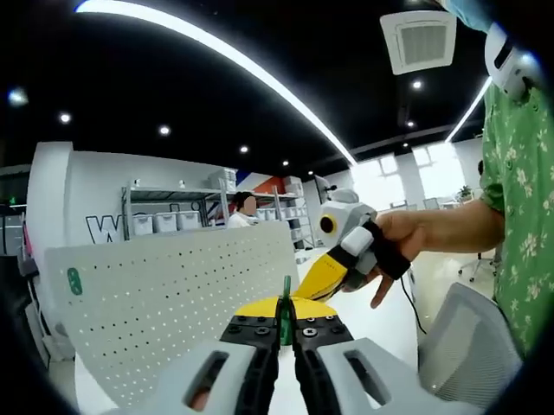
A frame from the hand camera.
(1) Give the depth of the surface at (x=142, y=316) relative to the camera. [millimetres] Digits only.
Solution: 213
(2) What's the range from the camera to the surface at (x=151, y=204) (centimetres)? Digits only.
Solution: 222.4
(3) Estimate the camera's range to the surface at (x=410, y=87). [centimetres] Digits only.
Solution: 219.4
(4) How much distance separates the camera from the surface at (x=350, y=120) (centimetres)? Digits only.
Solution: 348.9
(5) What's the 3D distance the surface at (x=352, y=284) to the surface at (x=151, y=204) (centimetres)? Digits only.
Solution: 289.0
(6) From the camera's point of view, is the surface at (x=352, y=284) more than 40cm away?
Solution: nope
